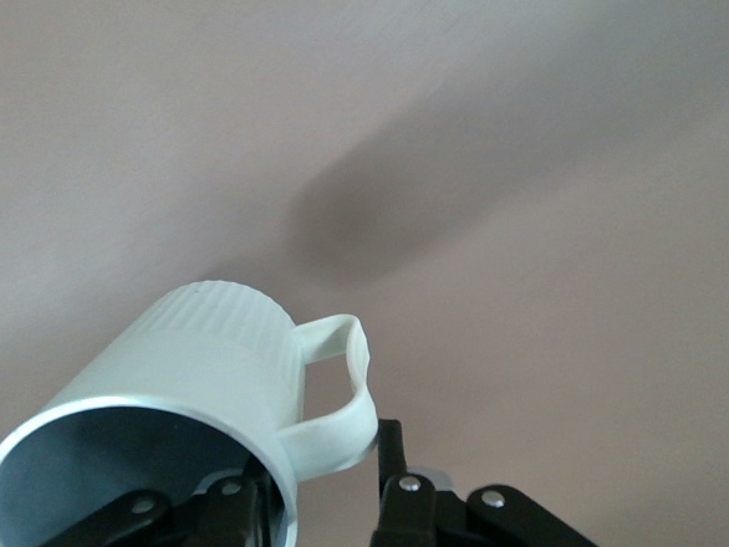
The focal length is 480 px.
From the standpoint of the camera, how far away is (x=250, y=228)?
0.311 m

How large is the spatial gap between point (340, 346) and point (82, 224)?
0.209 meters

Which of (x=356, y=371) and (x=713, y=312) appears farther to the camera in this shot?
(x=713, y=312)

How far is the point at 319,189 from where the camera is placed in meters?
0.303

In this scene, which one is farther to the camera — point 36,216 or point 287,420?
point 36,216

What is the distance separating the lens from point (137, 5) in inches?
10.42

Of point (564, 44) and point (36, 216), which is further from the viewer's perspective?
point (36, 216)

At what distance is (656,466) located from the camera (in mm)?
386

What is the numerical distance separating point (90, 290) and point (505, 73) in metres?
0.300

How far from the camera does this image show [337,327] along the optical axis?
20.2cm

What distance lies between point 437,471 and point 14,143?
1.202 ft

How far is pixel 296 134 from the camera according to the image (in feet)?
0.954

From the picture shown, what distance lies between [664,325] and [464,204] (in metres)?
0.174

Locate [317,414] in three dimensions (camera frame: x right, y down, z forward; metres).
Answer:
(-0.034, 0.104, 0.355)

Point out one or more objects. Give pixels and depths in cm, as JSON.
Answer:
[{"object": "cup", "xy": [176, 404], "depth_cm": 11.9}, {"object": "handle", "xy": [337, 386], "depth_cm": 34.8}]

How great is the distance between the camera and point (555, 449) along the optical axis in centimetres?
37.7

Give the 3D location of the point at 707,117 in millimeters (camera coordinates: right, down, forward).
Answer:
(209, -95, 290)

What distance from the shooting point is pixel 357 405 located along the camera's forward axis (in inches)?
5.63
